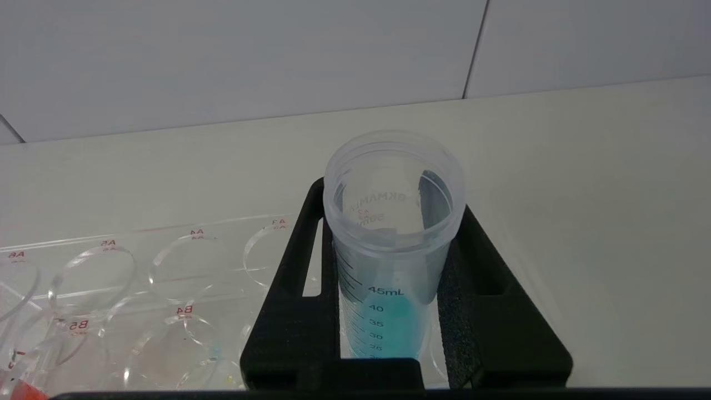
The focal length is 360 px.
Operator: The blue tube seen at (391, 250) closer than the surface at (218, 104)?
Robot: yes
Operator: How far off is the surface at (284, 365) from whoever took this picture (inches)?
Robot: 2.5
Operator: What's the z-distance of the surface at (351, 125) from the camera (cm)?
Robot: 33.0
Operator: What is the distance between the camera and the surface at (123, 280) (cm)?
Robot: 23.1
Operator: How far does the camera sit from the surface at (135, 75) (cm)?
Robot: 28.4
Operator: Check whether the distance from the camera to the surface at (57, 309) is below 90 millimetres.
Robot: no
